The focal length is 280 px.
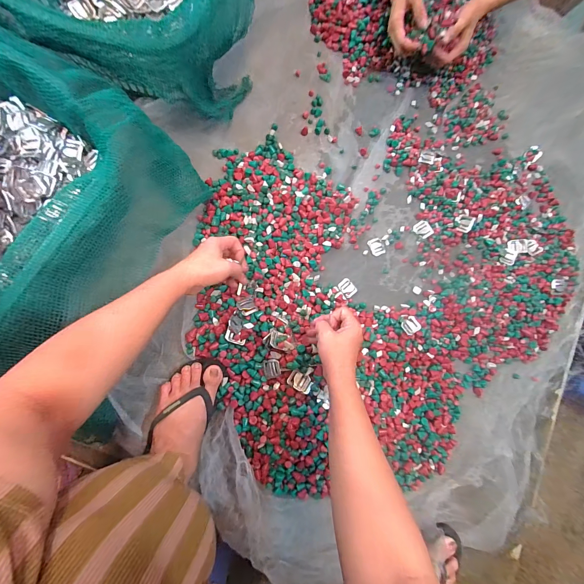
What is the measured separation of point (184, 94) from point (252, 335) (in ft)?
1.34

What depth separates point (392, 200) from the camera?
0.61 m

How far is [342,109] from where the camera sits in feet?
1.98

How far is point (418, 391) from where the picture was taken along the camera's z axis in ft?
1.83

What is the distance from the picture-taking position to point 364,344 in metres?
0.52

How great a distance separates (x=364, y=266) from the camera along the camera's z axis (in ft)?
1.92

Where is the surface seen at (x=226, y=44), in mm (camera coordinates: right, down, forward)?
(-105, -398, 458)

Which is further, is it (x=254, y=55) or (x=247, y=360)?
(x=254, y=55)

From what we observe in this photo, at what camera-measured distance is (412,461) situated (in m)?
0.54

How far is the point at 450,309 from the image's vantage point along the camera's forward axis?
58.6cm

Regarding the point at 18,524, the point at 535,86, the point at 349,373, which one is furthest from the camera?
the point at 535,86

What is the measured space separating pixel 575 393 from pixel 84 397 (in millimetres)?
1075

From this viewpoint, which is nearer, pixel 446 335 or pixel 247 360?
pixel 247 360

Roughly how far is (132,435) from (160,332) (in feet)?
0.58

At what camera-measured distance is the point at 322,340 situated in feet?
1.30

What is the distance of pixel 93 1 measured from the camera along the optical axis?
0.51m

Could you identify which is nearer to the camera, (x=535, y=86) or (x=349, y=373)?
(x=349, y=373)

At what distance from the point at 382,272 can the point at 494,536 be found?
1.715 feet

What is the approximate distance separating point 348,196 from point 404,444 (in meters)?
0.49

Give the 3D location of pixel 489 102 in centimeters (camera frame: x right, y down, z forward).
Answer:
(45.5, -43.6, 65.6)

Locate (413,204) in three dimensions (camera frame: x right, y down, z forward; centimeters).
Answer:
(25.9, -18.7, 60.8)

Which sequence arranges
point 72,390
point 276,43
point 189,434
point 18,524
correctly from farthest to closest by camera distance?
point 276,43, point 189,434, point 72,390, point 18,524

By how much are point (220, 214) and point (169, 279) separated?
225 millimetres
